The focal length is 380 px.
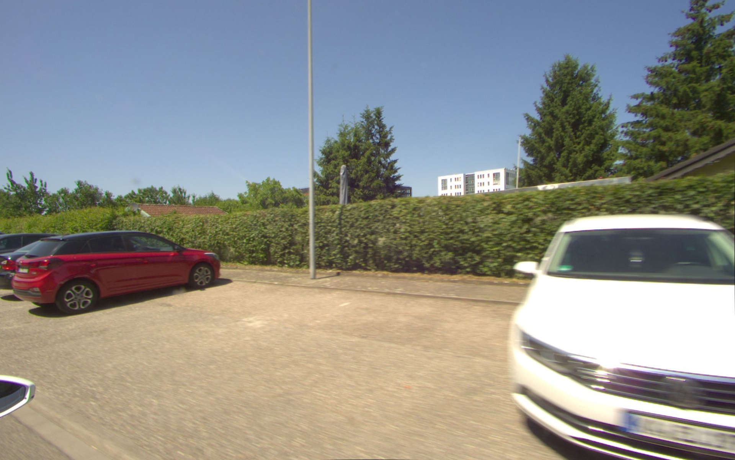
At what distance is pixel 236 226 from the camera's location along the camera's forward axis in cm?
1290

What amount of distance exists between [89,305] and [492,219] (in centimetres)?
835

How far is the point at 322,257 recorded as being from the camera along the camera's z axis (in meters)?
11.1

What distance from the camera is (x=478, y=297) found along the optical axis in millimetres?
6884

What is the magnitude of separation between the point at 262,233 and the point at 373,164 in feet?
92.3

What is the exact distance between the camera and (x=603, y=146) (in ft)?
82.2

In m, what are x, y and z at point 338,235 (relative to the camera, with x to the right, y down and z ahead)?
(-0.84, -0.03, 10.62)

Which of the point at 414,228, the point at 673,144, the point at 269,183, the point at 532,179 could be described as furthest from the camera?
the point at 269,183

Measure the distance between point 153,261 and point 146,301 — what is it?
2.76 feet

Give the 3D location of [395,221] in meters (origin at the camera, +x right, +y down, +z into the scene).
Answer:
(0.70, -0.38, 9.45)

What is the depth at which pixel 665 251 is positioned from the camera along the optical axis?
379 centimetres

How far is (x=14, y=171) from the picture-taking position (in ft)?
106

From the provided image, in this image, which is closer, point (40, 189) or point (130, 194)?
point (40, 189)

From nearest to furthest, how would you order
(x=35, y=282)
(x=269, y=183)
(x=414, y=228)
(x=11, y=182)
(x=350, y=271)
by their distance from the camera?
(x=35, y=282), (x=414, y=228), (x=350, y=271), (x=11, y=182), (x=269, y=183)

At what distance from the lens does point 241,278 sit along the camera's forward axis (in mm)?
10365

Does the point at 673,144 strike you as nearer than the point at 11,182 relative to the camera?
Yes

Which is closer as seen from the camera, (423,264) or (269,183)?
(423,264)

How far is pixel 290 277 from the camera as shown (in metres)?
10.2

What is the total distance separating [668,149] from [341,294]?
17.0 m

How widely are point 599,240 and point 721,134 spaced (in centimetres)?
1688

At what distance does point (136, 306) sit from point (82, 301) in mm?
1073

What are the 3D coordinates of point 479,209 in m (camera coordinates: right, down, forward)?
(2.50, -0.59, 8.43)

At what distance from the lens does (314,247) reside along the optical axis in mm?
9669
